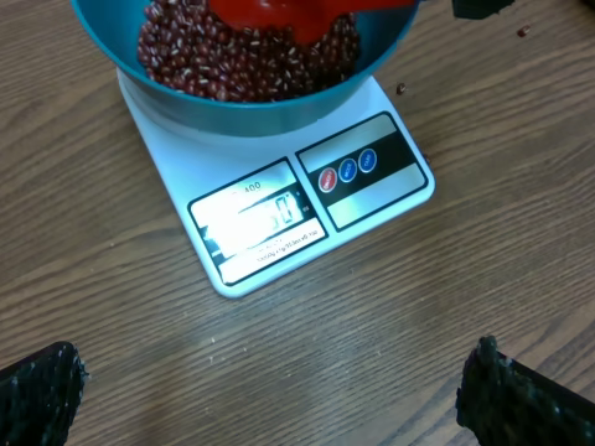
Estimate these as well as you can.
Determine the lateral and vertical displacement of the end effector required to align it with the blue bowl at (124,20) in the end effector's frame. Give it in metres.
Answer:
left: 0.088 metres / up: 0.076 metres
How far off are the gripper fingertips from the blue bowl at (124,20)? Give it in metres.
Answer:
~0.221 metres
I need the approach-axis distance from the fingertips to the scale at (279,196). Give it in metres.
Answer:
~0.155 metres
